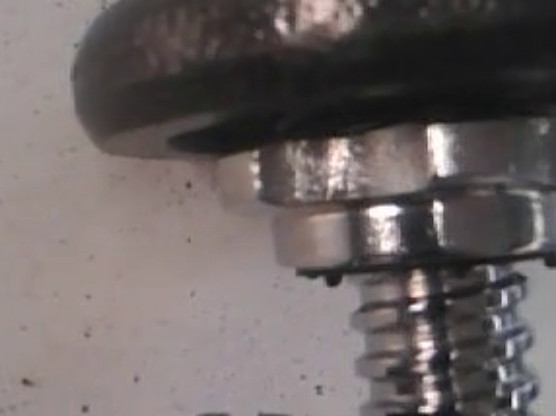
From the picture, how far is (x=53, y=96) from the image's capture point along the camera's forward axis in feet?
0.482

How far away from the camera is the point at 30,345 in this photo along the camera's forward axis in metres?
0.140

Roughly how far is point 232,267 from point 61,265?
3.0cm

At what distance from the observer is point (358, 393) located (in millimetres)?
171

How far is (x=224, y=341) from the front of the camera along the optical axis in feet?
0.518

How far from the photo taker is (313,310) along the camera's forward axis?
16.8 cm

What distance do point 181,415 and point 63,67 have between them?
0.191ft

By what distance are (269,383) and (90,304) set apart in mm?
35

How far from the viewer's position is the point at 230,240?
0.161 m

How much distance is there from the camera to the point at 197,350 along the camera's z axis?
15.5cm

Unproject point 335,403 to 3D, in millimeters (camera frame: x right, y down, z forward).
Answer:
(10, 34, 168)

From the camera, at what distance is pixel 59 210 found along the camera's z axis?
14.5 cm

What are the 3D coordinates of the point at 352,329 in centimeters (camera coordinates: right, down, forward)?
(1.3, 2.2, 17.3)

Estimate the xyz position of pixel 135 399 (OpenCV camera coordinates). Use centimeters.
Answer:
(-2.2, 3.0, 14.8)

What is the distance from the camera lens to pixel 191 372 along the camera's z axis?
154mm

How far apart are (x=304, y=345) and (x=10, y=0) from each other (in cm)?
7.5
